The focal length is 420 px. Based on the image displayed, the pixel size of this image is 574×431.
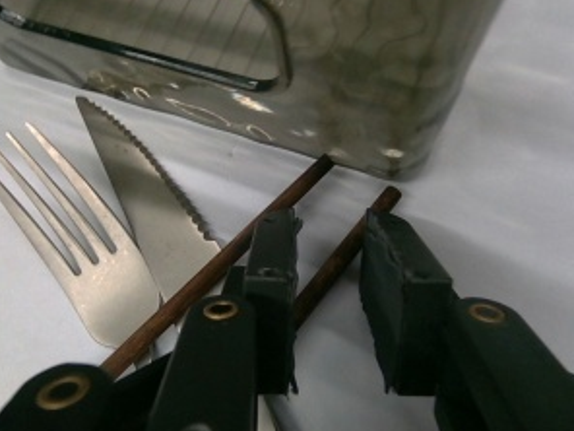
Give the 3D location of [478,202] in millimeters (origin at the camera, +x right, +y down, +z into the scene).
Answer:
(52, -3, 114)

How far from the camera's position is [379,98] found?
0.270ft

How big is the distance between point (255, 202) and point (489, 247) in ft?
0.210

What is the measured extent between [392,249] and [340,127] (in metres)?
0.035

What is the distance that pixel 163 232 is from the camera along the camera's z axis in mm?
119

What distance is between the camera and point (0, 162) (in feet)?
0.442

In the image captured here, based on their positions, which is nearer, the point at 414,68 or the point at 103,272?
the point at 414,68

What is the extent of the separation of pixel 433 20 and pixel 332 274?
64 millimetres

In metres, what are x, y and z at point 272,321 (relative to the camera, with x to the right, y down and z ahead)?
(-0.002, 0.017, 0.070)

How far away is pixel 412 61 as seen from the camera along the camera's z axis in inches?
2.73

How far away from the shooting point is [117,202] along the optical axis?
124 millimetres

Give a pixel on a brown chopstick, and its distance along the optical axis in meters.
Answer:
(342,257), 0.105 meters

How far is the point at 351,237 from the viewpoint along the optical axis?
0.110 meters

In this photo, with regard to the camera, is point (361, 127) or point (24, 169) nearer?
point (361, 127)

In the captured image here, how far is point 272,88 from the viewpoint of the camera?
3.65 inches

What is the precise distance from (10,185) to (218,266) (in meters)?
0.077

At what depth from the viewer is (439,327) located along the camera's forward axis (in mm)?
69

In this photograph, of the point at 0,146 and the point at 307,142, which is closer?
the point at 307,142
